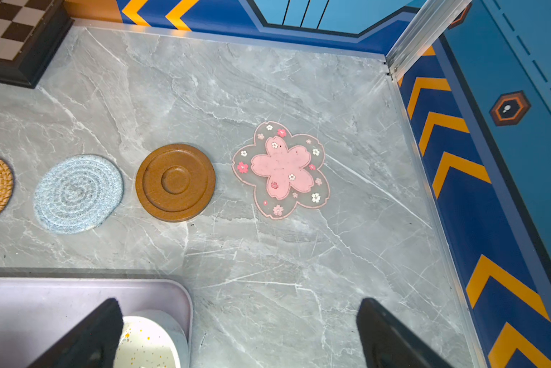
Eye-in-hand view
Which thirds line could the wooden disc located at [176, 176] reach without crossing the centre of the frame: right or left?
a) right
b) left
b) left
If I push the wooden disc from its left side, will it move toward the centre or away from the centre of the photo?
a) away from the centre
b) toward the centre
b) toward the centre
